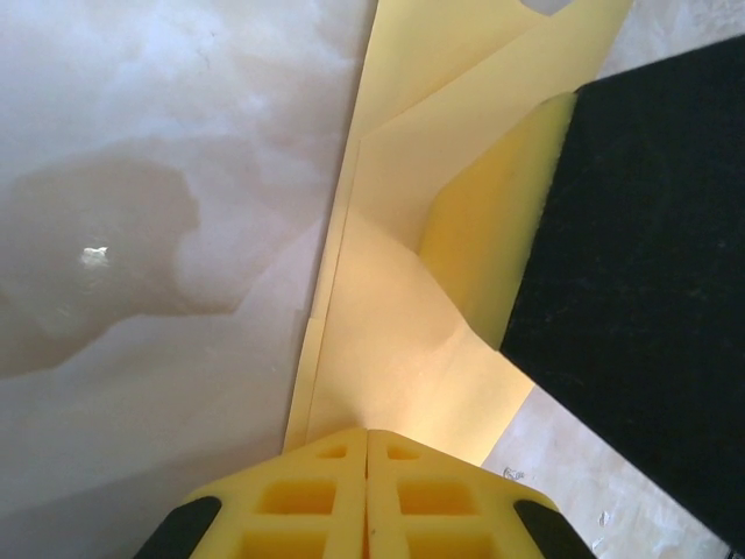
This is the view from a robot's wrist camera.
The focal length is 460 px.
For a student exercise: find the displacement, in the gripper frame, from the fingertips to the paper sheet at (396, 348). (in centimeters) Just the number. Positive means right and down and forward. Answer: +0.6, -1.4, +1.7
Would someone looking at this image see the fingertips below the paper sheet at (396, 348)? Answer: yes
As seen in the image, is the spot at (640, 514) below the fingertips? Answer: yes
